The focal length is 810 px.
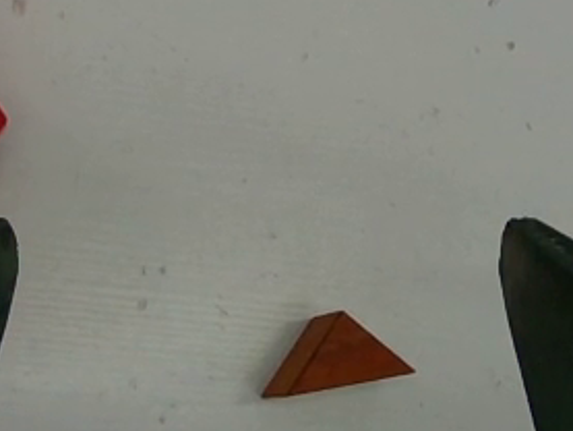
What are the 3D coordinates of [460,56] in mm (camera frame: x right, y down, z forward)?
(94, -86, 431)

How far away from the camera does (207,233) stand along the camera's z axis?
354mm

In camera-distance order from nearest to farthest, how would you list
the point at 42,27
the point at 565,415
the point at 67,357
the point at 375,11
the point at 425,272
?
the point at 565,415 < the point at 67,357 < the point at 42,27 < the point at 425,272 < the point at 375,11

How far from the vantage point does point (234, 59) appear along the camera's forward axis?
1.240 feet

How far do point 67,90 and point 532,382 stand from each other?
0.854ft

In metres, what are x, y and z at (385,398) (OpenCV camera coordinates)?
(0.044, 0.081, 0.368)

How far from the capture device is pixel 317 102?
390 millimetres

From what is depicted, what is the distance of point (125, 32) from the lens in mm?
360

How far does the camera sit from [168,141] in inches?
14.02

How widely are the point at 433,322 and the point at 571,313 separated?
0.902ft

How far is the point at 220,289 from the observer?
1.149ft

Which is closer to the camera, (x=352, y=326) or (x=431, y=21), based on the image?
(x=352, y=326)

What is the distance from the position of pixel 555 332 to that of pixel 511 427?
0.287 meters

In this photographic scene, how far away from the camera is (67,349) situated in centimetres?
32.1

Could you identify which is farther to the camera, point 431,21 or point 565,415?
point 431,21

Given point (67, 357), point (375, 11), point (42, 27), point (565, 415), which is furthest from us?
point (375, 11)

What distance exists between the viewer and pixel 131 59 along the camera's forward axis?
0.358 metres

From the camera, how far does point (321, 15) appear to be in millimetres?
403

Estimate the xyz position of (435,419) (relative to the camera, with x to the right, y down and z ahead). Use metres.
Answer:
(0.068, 0.092, 0.375)

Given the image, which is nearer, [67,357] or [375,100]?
[67,357]

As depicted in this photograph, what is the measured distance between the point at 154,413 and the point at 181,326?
36 mm

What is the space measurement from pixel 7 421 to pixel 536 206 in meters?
0.278

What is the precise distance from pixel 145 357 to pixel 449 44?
230 mm
